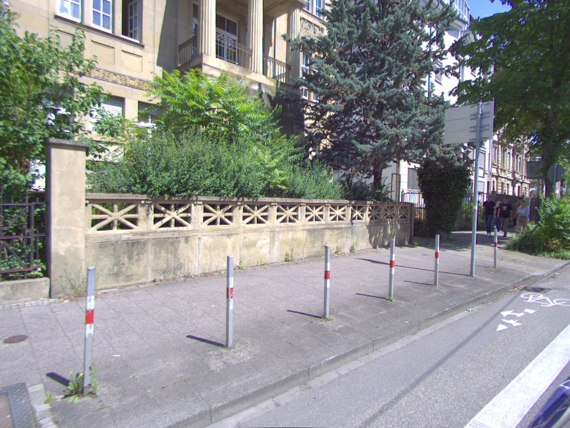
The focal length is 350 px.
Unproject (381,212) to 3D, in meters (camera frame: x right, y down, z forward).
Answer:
(2.96, -0.04, 10.85)

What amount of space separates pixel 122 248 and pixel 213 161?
2.59 m

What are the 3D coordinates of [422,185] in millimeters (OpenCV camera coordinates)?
(5743, -1154, 14677)

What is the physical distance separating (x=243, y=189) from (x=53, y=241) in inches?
131

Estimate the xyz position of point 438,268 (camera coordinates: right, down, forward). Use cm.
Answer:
(339, 115, 783)

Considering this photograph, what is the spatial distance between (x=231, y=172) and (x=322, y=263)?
9.02 feet

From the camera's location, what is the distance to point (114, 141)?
8.90m

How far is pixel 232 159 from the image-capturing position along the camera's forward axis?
7033 millimetres

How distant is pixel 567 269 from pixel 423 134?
4971 millimetres

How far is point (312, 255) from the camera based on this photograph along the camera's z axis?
8.54 meters

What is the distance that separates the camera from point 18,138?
4.80 meters

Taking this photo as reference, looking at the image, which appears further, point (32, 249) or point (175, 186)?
point (175, 186)

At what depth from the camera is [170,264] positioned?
19.5ft

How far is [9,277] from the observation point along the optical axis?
4607 millimetres

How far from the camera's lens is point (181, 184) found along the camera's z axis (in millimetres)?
6062

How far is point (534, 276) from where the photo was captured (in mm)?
7822

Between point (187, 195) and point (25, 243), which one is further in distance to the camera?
point (187, 195)

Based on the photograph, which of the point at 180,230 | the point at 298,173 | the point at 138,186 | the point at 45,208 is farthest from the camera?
the point at 298,173

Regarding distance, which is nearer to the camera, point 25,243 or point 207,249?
point 25,243

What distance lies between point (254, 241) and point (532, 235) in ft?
33.7

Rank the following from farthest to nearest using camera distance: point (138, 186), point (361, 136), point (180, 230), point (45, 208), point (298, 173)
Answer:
point (361, 136) → point (298, 173) → point (180, 230) → point (138, 186) → point (45, 208)

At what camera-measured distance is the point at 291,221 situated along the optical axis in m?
8.01

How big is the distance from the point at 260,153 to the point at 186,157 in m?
2.36
